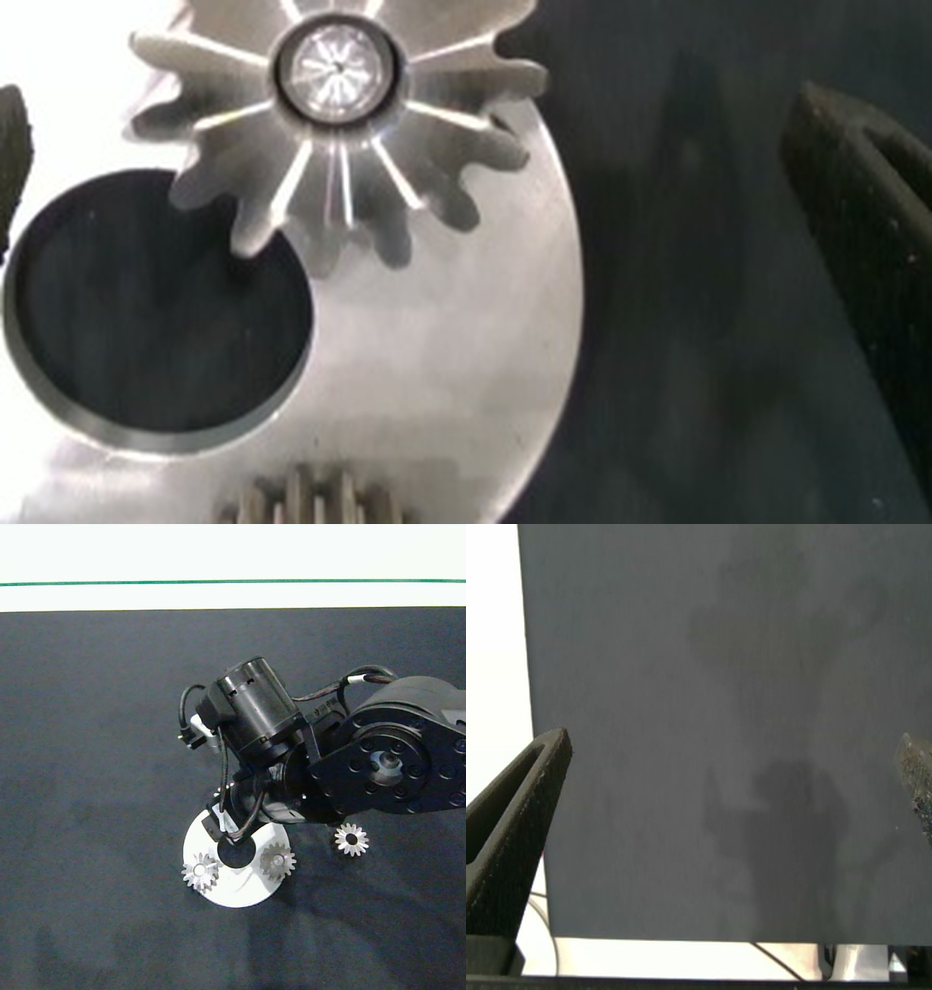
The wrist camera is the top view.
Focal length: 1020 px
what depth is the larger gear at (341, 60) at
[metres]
It's about 0.115 m away.
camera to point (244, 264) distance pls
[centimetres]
Approximately 16.5 cm.
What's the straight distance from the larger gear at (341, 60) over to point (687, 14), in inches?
Just about 2.7 in.
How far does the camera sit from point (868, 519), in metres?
It's roughly 0.200 m from the lens.
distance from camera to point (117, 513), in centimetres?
17.2 cm, roughly.
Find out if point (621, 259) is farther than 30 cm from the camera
Nope
